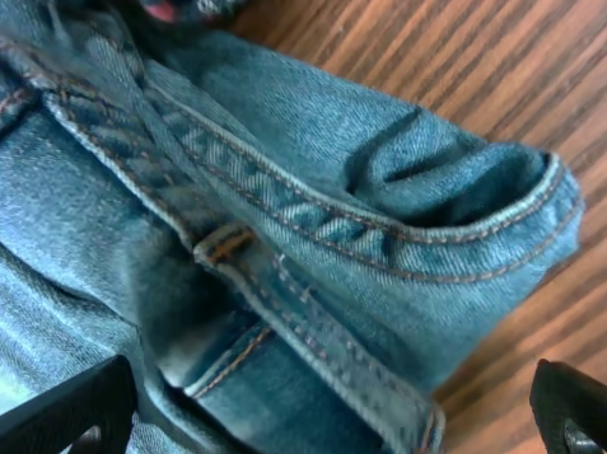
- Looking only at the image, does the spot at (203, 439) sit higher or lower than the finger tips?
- lower
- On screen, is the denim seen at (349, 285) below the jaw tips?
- no
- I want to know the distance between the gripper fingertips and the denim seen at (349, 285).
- 2.4 cm
